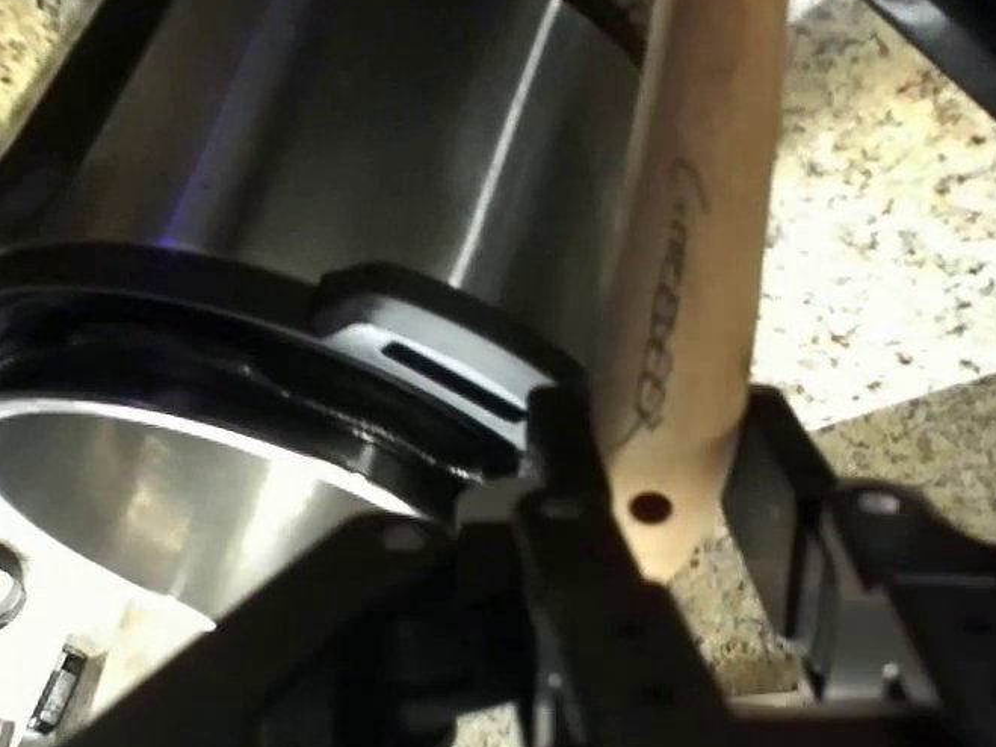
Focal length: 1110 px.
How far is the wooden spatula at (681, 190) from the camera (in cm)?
15.3
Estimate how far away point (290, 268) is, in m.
0.28
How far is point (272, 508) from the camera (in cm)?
43.1
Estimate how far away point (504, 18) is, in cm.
34.5
